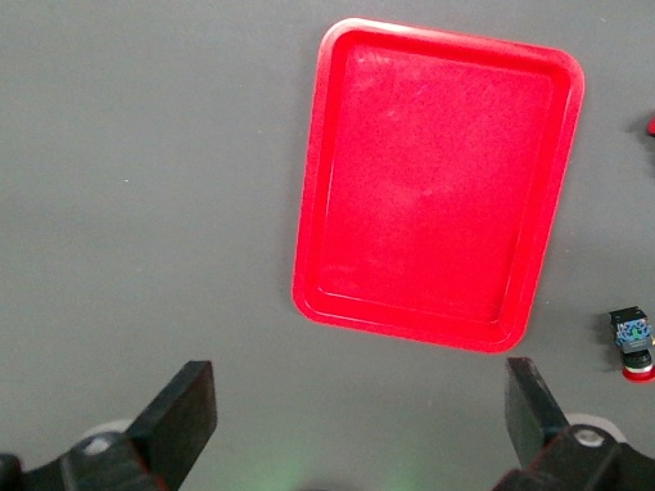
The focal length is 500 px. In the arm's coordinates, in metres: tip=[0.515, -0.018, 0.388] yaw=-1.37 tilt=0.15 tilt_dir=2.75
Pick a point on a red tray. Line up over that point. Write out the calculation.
Red tray: pixel (434, 184)
Where the gripper would land: (412, 184)
Offset right in the image ≈ 0.025 m
Offset up in the image ≈ 0.000 m
Image right, in the arm's axes = (cos(yaw), sin(yaw)) = (cos(-1.37), sin(-1.37)) = (0.199, -0.980)
Image up, in the arm's axes = (-sin(yaw), cos(yaw)) = (0.980, 0.199)
Move = offset right × image right + offset up × image up = 0.025 × (0.199, -0.980) + 0.000 × (0.980, 0.199) = (0.005, -0.025) m
Target = tip + move = (0.515, -0.018) + (0.005, -0.025) = (0.520, -0.043) m
Length of the move = √(0.005² + (-0.025)²) = 0.025 m
Lined up before the move (within 0.02 m)? 0.025 ≥ 0.02, so no
